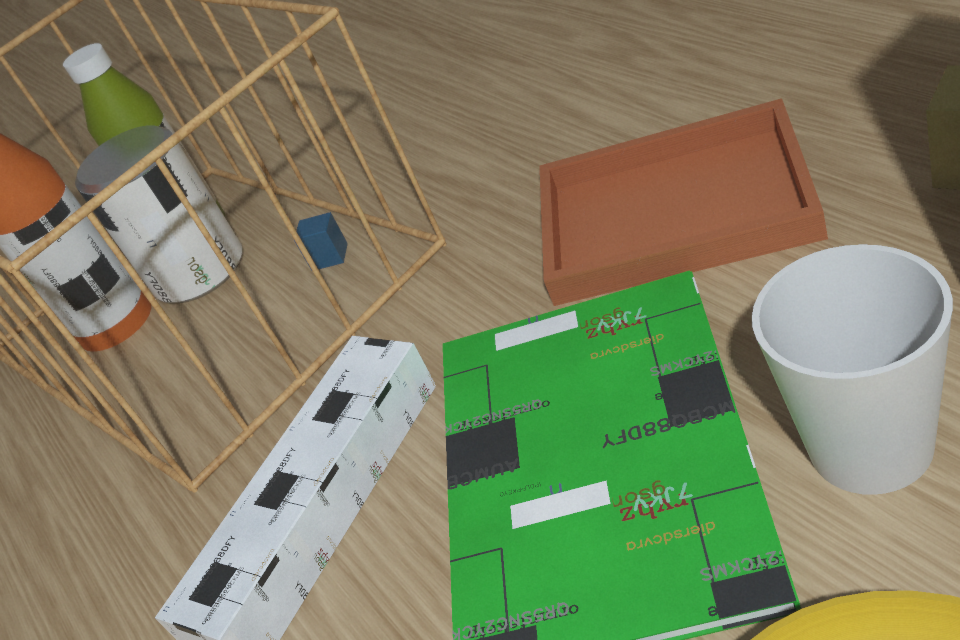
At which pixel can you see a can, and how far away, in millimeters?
(160, 216), 725 millimeters

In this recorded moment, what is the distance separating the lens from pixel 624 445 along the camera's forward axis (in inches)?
20.76

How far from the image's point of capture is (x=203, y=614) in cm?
50.3

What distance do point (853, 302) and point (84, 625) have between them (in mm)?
429

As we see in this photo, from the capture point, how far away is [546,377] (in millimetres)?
580

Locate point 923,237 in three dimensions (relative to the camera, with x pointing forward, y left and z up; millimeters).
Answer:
(574, -238, 44)

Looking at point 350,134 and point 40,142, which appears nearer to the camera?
point 350,134

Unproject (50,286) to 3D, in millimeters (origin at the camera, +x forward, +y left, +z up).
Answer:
(727, 292, 23)

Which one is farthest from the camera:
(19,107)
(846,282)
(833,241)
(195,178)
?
(19,107)

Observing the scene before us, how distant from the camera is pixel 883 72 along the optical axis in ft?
2.272

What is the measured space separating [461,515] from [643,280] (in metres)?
0.183

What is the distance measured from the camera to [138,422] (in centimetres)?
58.4

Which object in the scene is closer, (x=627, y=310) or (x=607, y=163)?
(x=627, y=310)

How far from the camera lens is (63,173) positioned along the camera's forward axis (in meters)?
1.012

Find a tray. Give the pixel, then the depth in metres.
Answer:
[676,203], 0.662 metres

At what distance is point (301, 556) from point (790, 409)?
247 millimetres

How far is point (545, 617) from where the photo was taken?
0.472 meters

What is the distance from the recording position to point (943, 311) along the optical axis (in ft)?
1.376

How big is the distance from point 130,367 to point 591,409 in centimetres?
35.3
